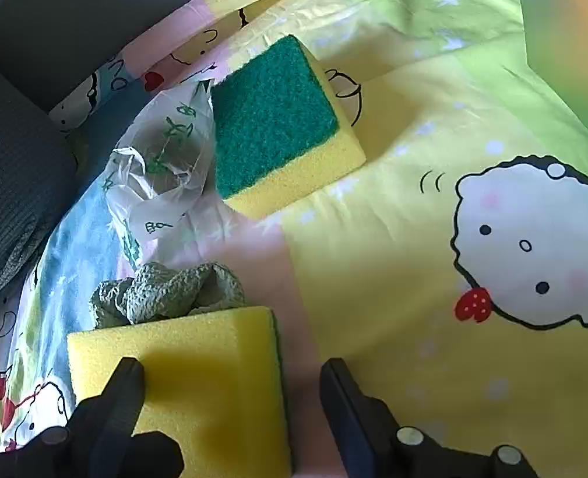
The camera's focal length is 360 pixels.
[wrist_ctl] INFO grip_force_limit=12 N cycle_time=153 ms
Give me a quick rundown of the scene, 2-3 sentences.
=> Two yellow sponges with green scouring sides sit on a colourful cartoon-print cloth, along with a clear plastic bag with green markings and a wadded grey-green item. Dark gripper fingers come in from the bottom edge, with the nearer sponge by the left one. There's dark grey material at upper left and part of a green and yellowish object at upper right.
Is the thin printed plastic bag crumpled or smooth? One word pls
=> Crumpled
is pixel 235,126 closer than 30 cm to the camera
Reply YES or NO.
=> YES
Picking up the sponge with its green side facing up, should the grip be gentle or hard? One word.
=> Gentle
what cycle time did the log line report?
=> 153 ms
